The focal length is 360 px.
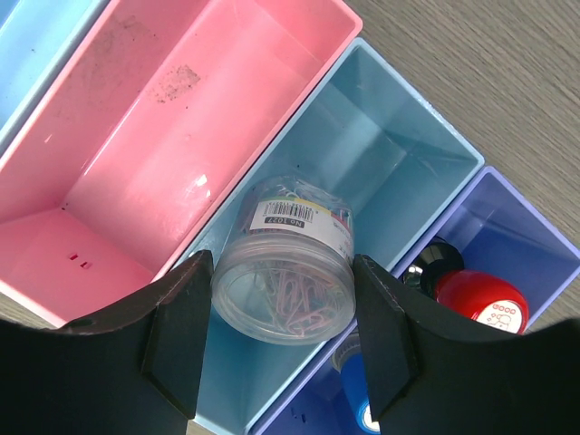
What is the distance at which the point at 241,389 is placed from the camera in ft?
0.596

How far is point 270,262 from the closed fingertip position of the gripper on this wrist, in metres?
0.019

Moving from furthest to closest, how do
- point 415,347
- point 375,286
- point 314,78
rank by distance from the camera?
point 314,78 → point 375,286 → point 415,347

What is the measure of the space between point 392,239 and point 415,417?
0.095m

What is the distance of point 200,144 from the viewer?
199 millimetres

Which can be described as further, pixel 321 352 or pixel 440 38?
pixel 440 38

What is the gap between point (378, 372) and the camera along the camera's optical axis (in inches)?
3.94

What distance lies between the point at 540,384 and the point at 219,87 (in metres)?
0.190

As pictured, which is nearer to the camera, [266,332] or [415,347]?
[415,347]

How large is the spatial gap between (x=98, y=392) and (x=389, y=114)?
16.2cm

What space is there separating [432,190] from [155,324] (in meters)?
0.131

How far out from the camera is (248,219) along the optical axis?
0.486 ft

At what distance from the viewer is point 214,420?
15.6 centimetres

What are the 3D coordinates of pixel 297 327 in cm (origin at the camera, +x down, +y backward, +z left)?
(4.5, -14.4, -0.3)

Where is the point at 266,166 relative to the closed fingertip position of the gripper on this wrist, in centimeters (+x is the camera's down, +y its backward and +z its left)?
(-4.8, -5.9, 1.2)

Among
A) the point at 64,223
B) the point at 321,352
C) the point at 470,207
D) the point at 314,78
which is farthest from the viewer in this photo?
the point at 470,207

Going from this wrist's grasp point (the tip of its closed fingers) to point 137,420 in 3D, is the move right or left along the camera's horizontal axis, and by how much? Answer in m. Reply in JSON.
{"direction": "left", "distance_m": 0.029}

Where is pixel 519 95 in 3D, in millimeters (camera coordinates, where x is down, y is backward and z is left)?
(-74, -214, -139)

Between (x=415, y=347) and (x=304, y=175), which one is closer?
(x=415, y=347)

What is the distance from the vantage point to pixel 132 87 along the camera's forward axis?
179 millimetres

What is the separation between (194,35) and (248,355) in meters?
0.180

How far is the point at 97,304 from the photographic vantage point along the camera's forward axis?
0.516 ft

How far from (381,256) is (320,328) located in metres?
0.043

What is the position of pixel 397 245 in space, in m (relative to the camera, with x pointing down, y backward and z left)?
(0.012, -0.156, -0.046)

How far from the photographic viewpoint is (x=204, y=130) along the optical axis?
0.197 m

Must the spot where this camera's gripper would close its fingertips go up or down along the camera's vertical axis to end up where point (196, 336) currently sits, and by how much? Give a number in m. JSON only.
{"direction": "down", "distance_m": 0.019}

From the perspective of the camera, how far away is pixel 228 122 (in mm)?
198
